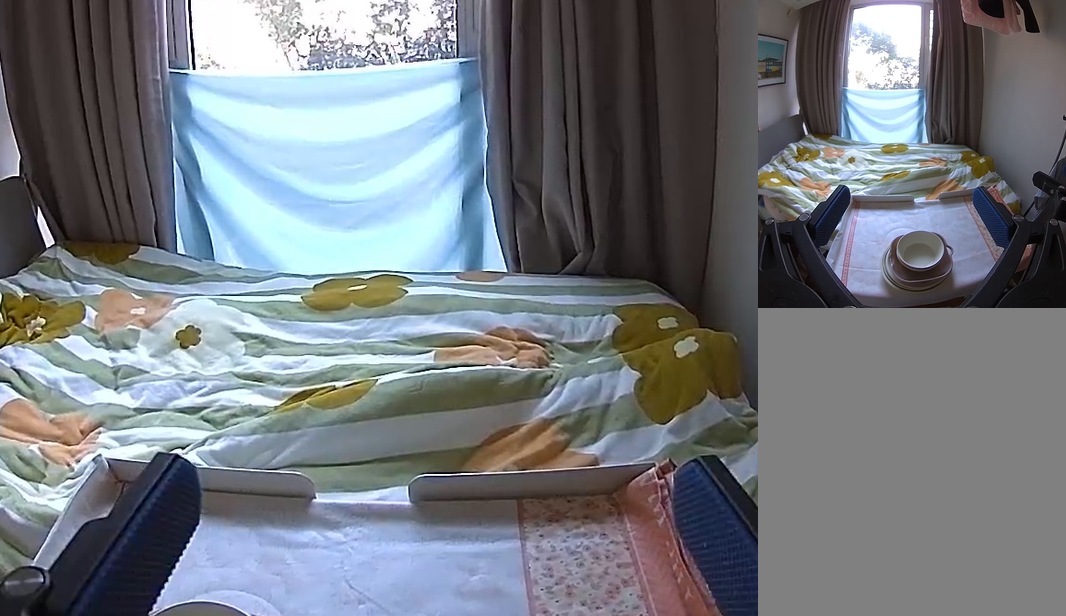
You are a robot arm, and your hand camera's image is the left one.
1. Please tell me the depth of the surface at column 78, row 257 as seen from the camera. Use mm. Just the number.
1612
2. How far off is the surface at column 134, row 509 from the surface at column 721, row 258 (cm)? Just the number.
153.3
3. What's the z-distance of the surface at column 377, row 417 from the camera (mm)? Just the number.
914
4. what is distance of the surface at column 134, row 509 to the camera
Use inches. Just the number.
3.8
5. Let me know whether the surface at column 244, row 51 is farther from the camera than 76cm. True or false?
true
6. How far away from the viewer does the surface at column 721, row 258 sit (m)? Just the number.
1.291
